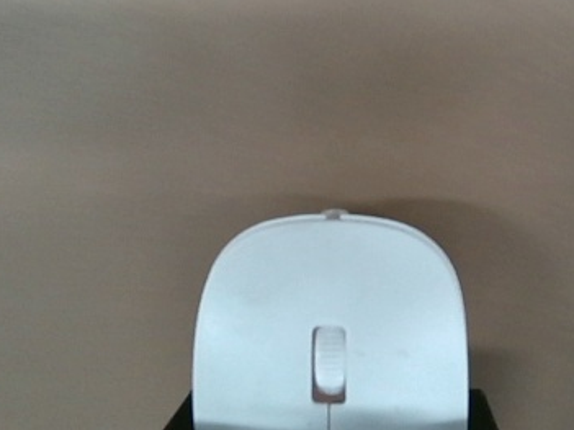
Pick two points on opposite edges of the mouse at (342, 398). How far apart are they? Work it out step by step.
True size ≈ 5.7 cm
Edges: (193, 398), (466, 398)
Size in pixels = 466 − 193 = 273 px
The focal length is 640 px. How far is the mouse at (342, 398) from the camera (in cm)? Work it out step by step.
Distance from the camera = focal length × true size / size in pixels = 640 × 5.7 / 273 = 13.4 cm
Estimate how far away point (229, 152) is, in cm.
15.2
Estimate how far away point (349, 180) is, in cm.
15.1
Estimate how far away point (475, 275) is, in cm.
15.4
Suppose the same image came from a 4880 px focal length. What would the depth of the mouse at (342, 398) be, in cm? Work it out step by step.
Distance from the camera = focal length × true size / size in pixels = 4880 × 5.7 / 273 = 101.9 cm
